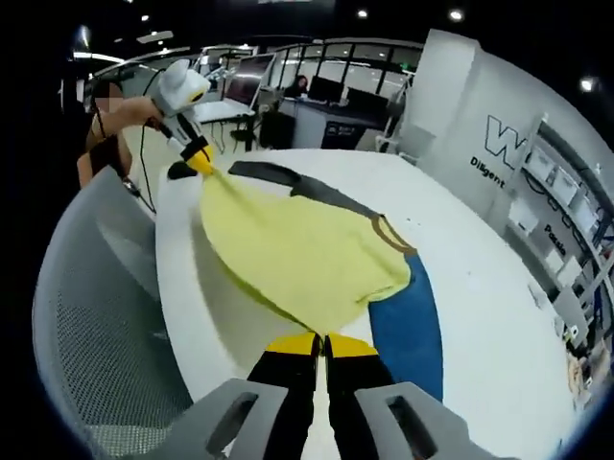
The distance between the lens and the spot at (366, 136) is 2.2 meters.
The spot at (372, 176) is at a depth of 0.7 meters.
Between the spot at (327, 196) and the spot at (384, 137), the nearer to the camera turns out to be the spot at (327, 196).
